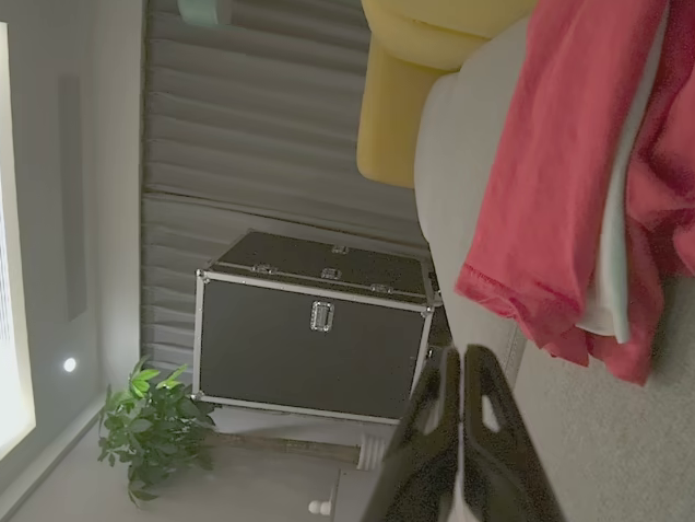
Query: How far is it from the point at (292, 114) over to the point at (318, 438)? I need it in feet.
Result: 7.1 ft
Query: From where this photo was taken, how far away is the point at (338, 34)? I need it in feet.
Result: 11.6 ft
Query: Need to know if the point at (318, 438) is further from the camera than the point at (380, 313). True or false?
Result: true
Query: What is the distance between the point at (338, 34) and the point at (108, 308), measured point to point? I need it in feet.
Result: 7.9 ft
